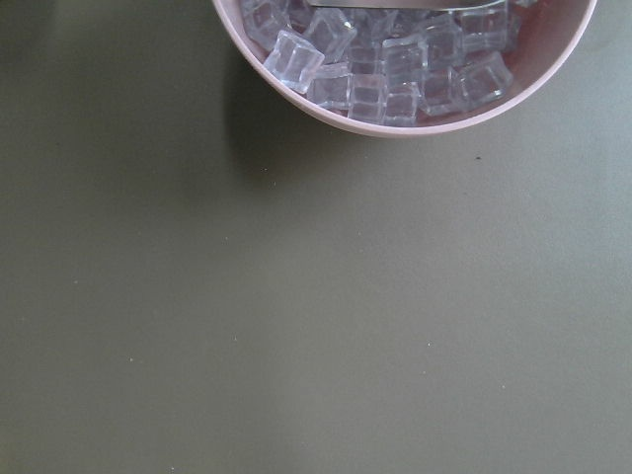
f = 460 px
As far as I can tell, pixel (105, 32) is 30.9 cm from the camera.
The camera depth at pixel (304, 290) is 31.2 cm.
The distance between the lens and pixel (442, 232) is 31.6 cm.
